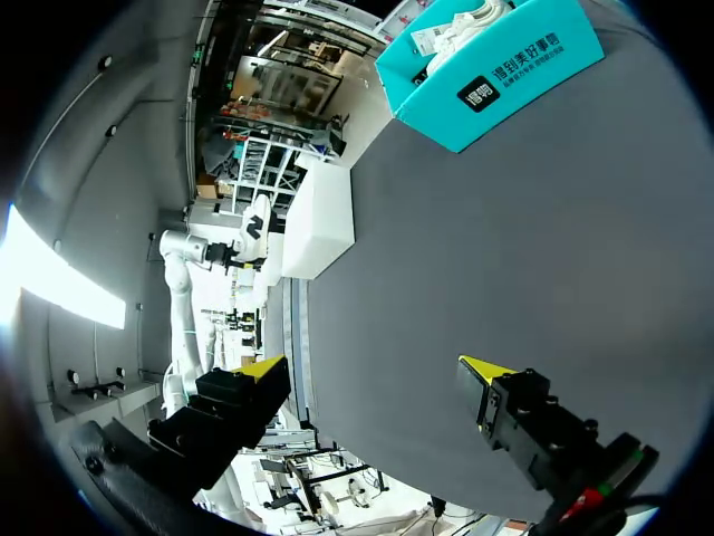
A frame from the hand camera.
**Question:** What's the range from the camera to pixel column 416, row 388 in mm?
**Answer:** About 425 mm

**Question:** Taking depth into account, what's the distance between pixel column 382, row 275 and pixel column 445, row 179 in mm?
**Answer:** About 269 mm

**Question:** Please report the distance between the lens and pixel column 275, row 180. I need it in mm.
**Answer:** About 3993 mm

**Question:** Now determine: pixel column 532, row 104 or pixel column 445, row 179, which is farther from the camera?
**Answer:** Pixel column 445, row 179

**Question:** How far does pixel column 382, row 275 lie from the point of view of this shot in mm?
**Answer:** About 566 mm

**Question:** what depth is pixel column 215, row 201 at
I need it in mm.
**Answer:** About 4226 mm

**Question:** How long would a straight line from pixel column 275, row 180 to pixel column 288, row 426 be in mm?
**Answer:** About 4098 mm

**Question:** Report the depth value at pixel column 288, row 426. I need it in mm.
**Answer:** About 2025 mm

